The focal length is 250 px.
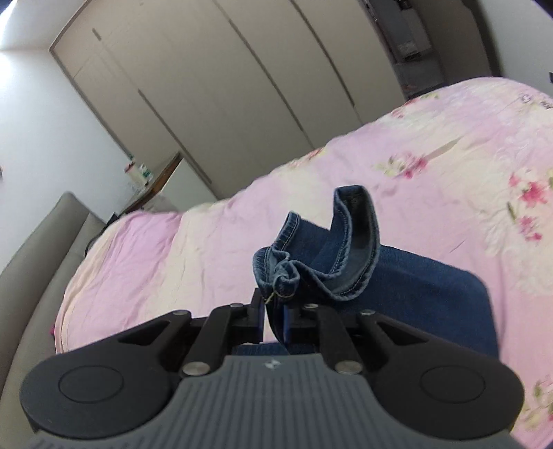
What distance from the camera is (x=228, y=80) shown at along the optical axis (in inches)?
60.36

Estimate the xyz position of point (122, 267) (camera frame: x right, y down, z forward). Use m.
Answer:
(-0.586, 0.131, 0.882)

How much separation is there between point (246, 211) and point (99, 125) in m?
1.831

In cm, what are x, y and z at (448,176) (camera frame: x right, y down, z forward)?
(38.5, -12.5, 46.5)

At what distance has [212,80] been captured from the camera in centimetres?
153.5

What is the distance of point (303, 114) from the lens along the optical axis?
1.662 metres

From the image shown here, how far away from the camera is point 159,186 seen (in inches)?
57.42

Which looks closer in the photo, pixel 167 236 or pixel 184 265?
pixel 184 265

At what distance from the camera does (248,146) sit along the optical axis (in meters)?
1.828

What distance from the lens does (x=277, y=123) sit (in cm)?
171.2

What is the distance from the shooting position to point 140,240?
962 millimetres

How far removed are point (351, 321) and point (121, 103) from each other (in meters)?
2.226

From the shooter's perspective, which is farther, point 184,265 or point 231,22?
point 231,22

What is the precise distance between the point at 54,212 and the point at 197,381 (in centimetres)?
153.0

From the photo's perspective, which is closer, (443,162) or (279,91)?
(443,162)

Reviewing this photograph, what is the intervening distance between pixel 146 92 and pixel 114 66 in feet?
1.305

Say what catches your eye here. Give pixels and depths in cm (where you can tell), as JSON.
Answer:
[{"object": "grey upholstered headboard", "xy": [38, 249]}, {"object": "bedsheet", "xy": [432, 145], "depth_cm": 53.7}, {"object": "jeans", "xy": [432, 297]}, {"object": "bed stand beige wardrobe doors", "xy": [214, 90], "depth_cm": 157.8}]

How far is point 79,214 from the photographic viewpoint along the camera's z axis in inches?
45.49
